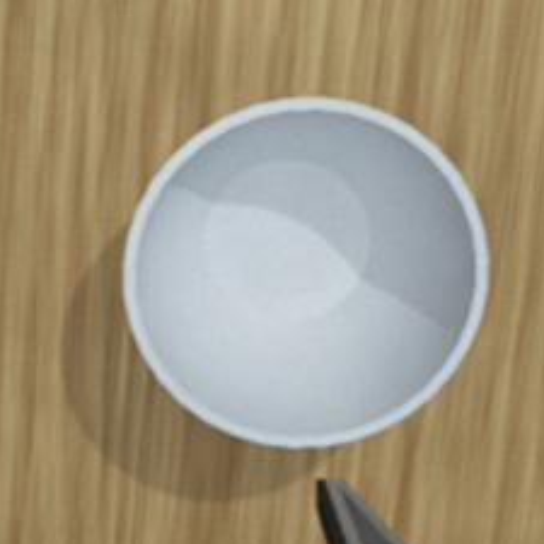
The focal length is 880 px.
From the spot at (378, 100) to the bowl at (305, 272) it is 5.8 centimetres.
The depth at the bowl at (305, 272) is 28.7 centimetres.
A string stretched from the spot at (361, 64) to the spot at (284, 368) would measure 9.7 centimetres.
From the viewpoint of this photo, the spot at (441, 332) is 26.7 centimetres away.
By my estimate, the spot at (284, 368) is 28.3 centimetres from the camera.
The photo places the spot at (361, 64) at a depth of 27.3 centimetres.
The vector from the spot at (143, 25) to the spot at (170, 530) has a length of 17.0 centimetres.
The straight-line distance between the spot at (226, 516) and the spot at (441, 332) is 10.3 centimetres.
